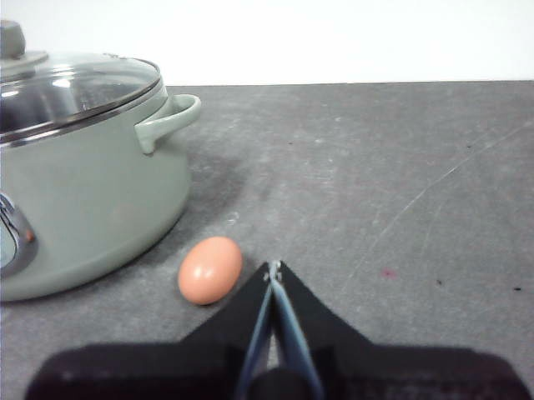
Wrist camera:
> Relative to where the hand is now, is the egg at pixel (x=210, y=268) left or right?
The answer is left.
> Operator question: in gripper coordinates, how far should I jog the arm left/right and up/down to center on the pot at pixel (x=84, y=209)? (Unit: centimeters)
It's 13.3 cm left and 3.1 cm down.
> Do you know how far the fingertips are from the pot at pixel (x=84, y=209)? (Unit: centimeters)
18.9 cm from the fingertips.
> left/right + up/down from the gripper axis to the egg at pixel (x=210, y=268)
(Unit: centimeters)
Move 4.6 cm left and 7.5 cm down.
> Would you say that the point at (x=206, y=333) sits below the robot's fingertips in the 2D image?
Yes.
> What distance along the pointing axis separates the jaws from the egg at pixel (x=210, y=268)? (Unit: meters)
0.123 m forward.
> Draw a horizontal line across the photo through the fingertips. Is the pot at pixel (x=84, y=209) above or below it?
In the photo, the pot at pixel (x=84, y=209) is above the fingertips.
